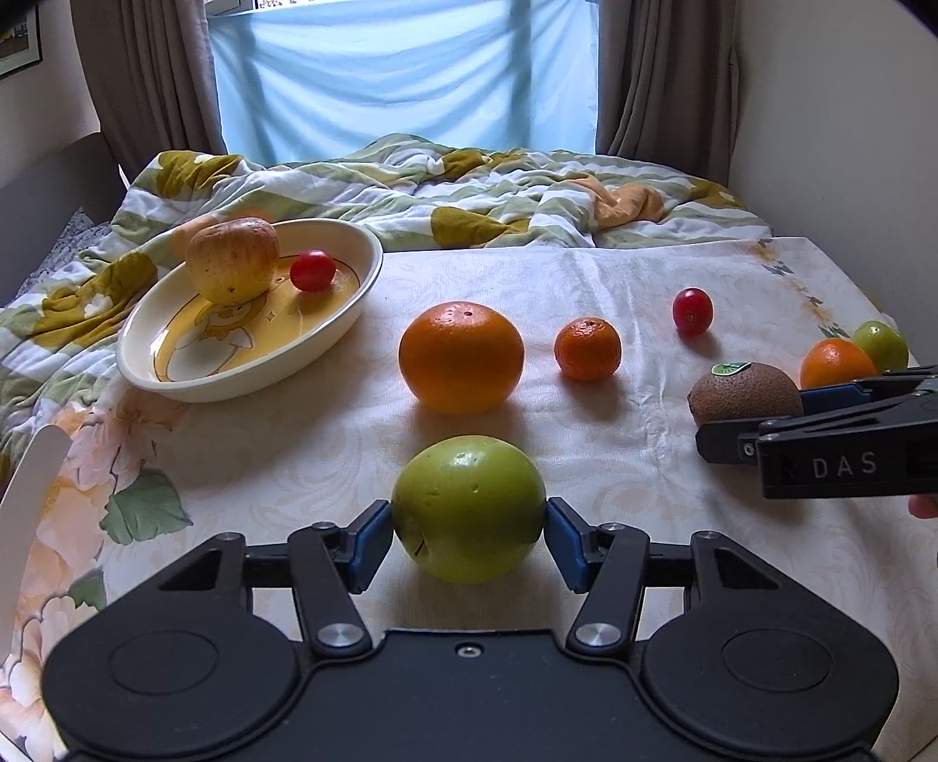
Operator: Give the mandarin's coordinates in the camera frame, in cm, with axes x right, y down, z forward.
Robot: (6.0, -3.0, 21.2)
